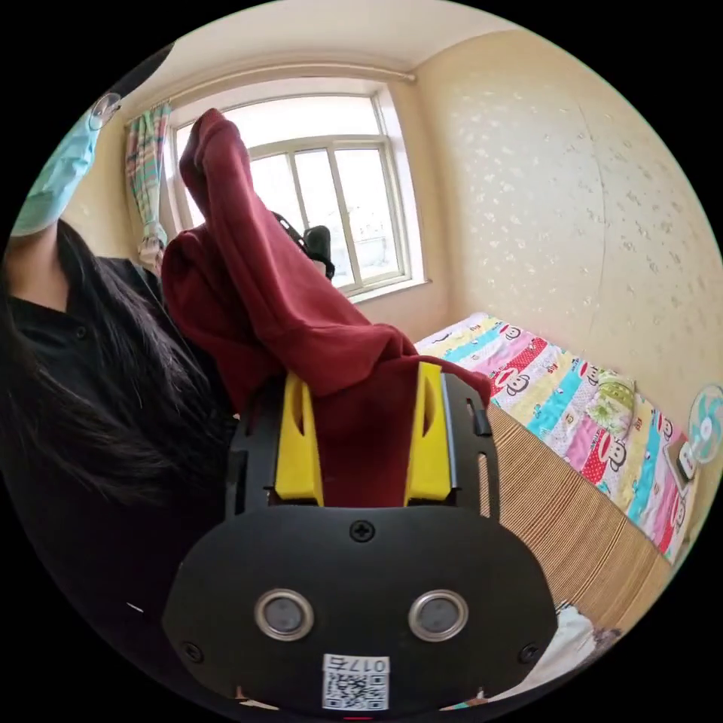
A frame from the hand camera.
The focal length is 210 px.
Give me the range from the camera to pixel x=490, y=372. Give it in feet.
4.6 ft

